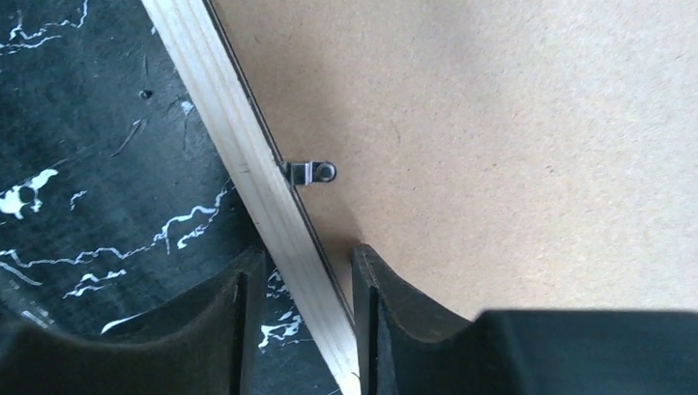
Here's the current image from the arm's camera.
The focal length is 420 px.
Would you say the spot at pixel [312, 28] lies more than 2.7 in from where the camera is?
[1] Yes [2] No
1
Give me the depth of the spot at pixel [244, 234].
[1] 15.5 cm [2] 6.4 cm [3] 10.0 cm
1
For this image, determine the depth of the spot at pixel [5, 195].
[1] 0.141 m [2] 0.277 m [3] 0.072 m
1
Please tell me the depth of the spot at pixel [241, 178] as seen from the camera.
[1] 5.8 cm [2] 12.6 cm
2
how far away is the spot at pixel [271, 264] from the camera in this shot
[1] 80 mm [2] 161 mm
2
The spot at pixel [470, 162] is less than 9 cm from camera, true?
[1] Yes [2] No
2
